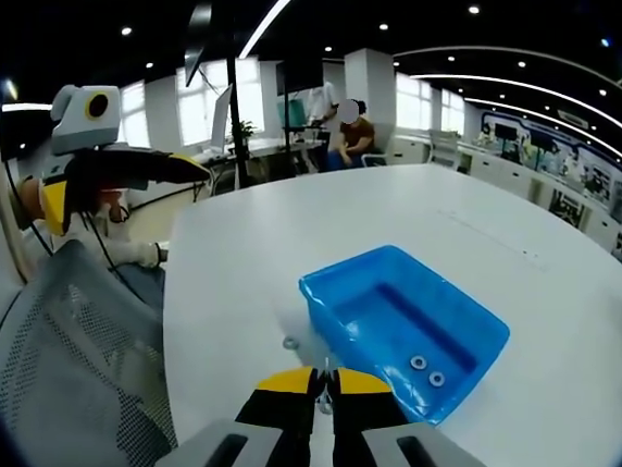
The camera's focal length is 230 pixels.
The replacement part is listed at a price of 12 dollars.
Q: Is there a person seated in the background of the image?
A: Yes, a person is seated in the background.
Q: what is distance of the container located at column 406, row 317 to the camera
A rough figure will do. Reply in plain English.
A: 0.21m from the camera.
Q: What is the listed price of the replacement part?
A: 12 dollars
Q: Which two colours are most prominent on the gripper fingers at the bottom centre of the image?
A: Yellow and black
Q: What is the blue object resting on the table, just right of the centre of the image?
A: An open plastic bin
